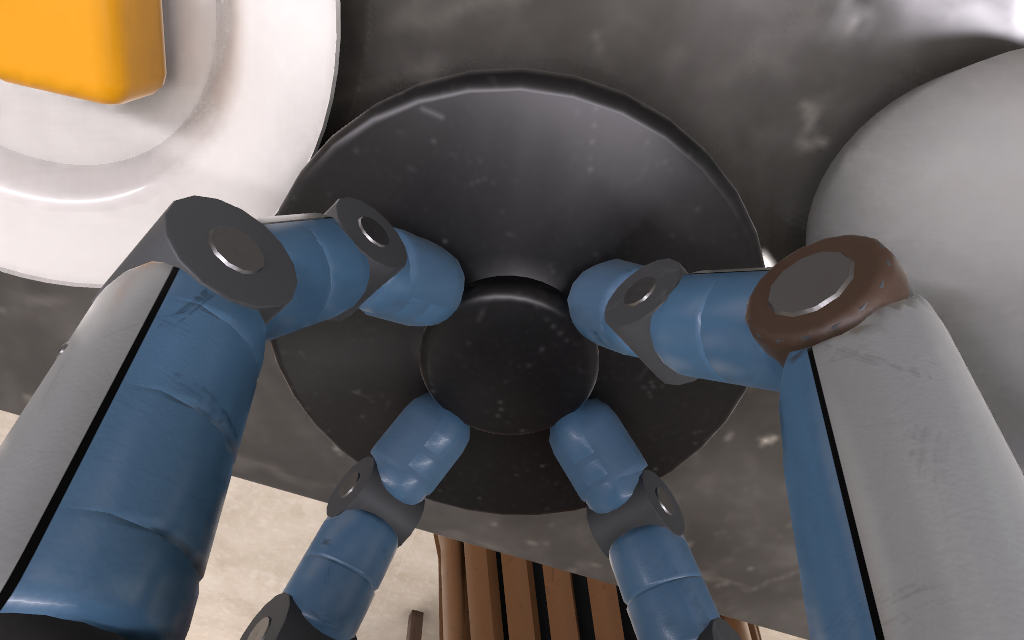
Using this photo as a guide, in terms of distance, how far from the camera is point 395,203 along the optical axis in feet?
0.514

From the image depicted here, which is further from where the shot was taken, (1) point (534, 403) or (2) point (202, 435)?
(1) point (534, 403)

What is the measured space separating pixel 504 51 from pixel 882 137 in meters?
0.096

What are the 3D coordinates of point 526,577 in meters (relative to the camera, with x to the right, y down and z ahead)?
(0.017, 0.307, 0.721)

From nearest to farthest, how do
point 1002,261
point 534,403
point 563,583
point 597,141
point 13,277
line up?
point 1002,261 → point 597,141 → point 534,403 → point 13,277 → point 563,583

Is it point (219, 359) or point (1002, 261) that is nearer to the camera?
point (219, 359)

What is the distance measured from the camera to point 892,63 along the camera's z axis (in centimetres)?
15.9

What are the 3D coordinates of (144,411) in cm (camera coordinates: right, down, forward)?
(-3.9, 1.0, 6.4)

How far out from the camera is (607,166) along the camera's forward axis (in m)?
0.149

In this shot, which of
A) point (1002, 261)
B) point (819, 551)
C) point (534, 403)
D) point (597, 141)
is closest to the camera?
point (819, 551)

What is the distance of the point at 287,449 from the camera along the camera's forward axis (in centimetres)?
23.7

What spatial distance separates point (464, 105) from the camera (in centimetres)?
14.4

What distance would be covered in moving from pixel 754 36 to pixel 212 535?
16.4 centimetres

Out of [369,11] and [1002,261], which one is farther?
[369,11]

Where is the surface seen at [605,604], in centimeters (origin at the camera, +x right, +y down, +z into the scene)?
(10.3, 31.2, 66.4)

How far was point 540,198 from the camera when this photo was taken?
15.4cm

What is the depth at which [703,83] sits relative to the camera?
0.163 m

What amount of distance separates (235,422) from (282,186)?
108 millimetres

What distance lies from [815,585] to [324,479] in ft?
0.705

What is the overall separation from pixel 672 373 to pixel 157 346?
0.095 meters

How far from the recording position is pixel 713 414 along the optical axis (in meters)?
0.187

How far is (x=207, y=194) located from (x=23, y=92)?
5.7 cm

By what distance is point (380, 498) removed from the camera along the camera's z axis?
164mm
